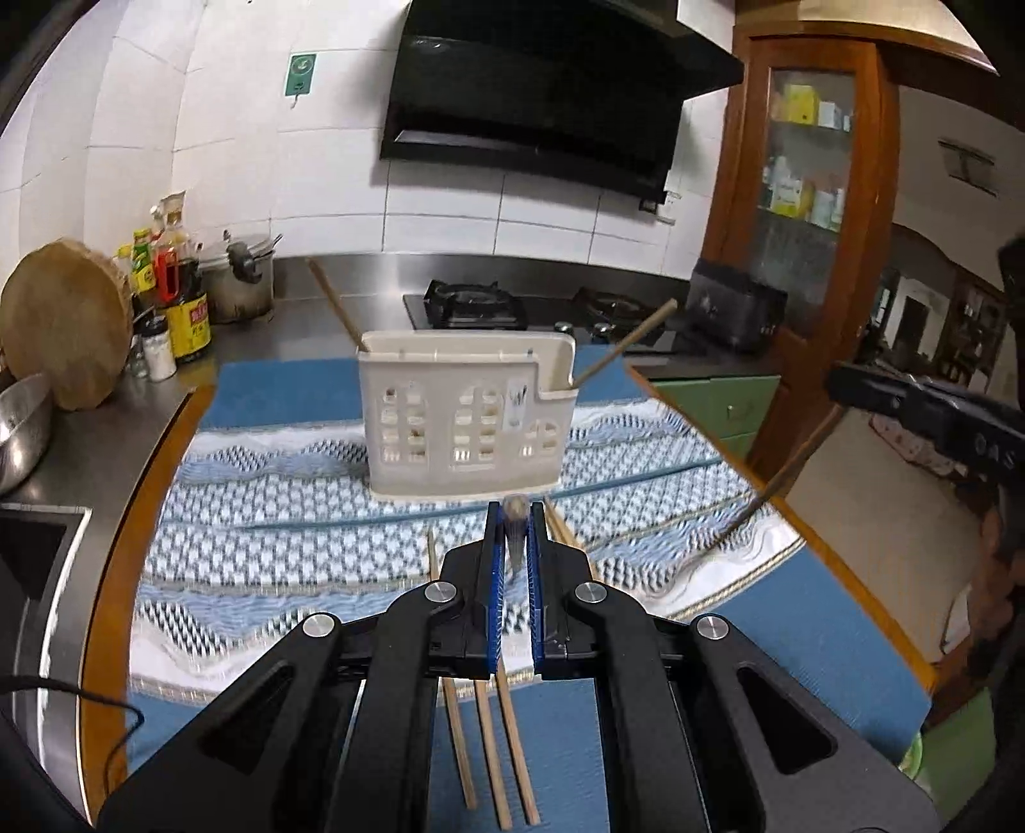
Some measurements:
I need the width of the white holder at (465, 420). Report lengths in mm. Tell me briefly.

The white holder at (465, 420) is roughly 187 millimetres across.

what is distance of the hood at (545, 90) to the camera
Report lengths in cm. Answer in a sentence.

Seen from the camera, the hood at (545, 90) lies at a depth of 80.6 centimetres.

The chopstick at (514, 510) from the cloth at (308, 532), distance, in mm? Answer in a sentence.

Taking depth into account, the chopstick at (514, 510) and the cloth at (308, 532) are 272 millimetres apart.

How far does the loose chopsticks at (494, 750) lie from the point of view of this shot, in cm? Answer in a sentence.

The distance from the camera to the loose chopsticks at (494, 750) is 17.8 centimetres.

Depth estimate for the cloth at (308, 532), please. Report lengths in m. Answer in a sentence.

Seen from the camera, the cloth at (308, 532) lies at a depth of 0.303 metres.

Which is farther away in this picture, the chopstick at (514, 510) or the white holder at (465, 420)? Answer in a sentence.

Given the chopstick at (514, 510) and the white holder at (465, 420), the farther one from the lens is the white holder.

